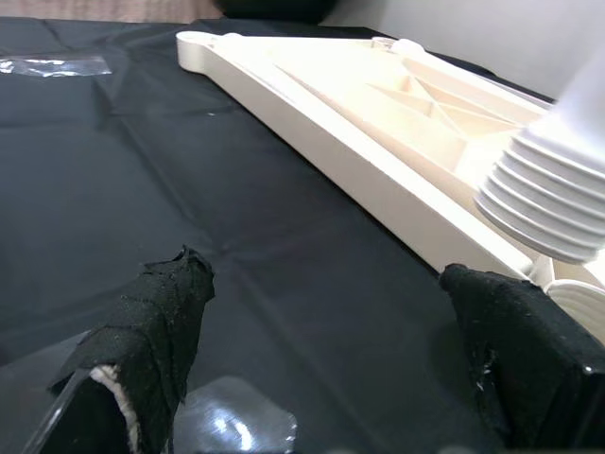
Prompt: Answer this for the image: point (421, 391) closer to the camera than point (182, 283)? Write 1 for yes and 0 for no.
Response: 0

Prompt: How far from the camera would you say point (514, 267) is?
Response: about 209 mm

Prompt: Find the distance between point (584, 194) and the camera.
Response: about 136 mm

